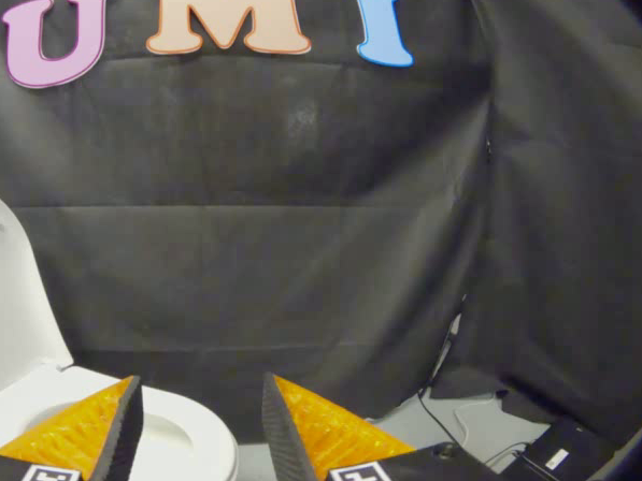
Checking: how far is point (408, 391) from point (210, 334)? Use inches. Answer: About 25.3 in.
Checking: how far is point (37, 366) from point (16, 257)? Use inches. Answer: About 9.4 in.
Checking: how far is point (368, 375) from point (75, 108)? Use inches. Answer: About 40.6 in.
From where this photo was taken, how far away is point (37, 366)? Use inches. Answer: About 17.1 in.
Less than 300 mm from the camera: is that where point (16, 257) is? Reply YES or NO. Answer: NO.
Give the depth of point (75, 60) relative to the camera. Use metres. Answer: About 0.516 m.
